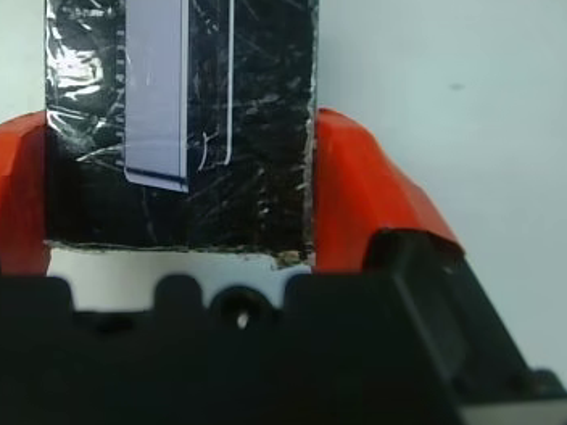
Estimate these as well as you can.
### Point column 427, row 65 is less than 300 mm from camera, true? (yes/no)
Yes.

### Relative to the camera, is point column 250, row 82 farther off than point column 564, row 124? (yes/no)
No.

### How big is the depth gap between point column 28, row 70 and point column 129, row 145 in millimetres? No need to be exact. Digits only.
35

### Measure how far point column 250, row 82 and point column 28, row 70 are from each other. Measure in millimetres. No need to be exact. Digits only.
80

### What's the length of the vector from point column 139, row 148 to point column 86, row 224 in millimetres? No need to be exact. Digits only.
20

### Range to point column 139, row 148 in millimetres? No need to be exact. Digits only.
99

